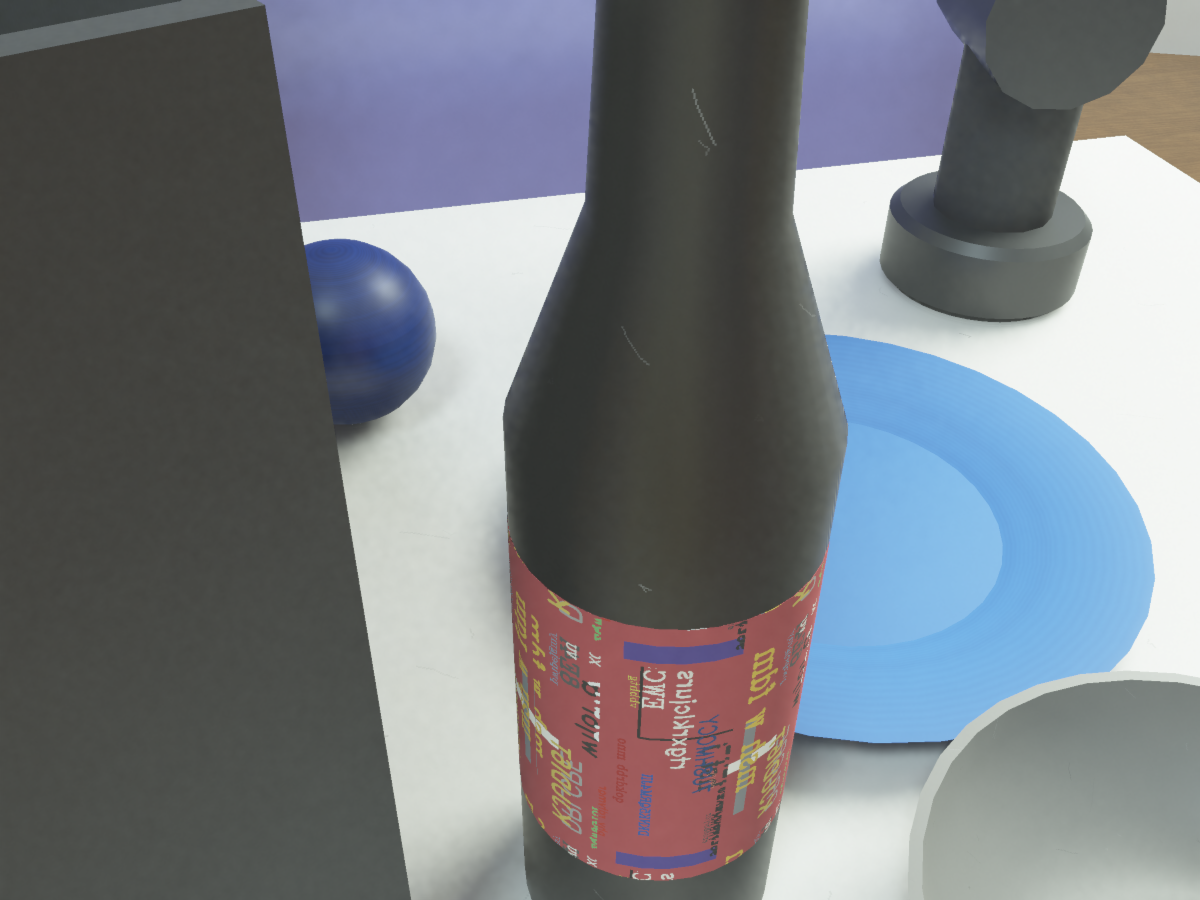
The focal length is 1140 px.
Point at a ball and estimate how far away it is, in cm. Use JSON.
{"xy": [369, 328], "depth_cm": 38.3}
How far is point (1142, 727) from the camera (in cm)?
29.1
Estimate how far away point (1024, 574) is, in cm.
35.7
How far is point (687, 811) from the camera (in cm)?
22.2
